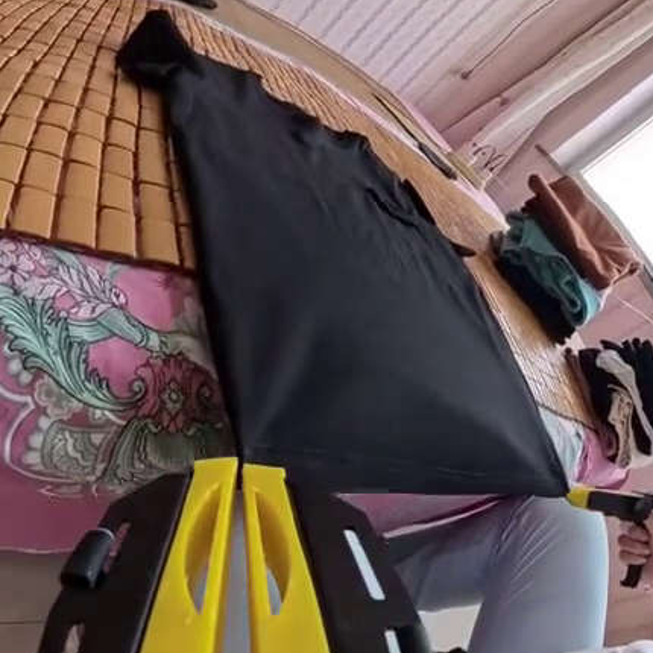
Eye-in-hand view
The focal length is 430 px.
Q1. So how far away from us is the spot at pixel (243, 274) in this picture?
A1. 0.300 m.

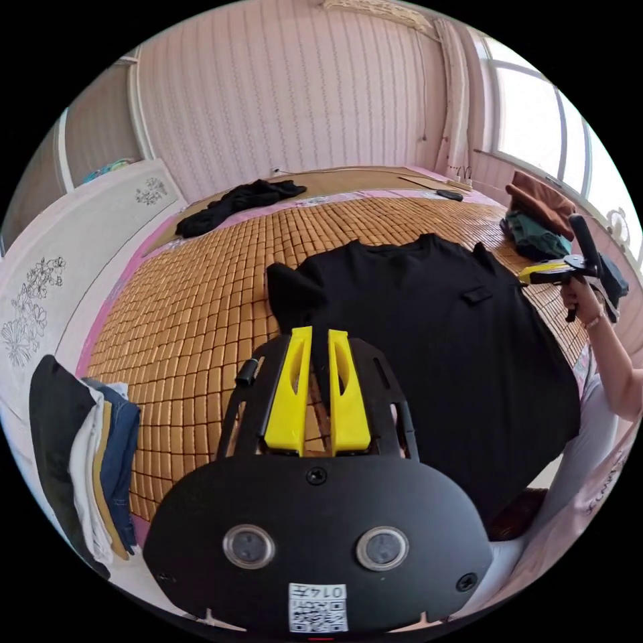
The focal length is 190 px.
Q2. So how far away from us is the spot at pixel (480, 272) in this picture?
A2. 0.370 m.

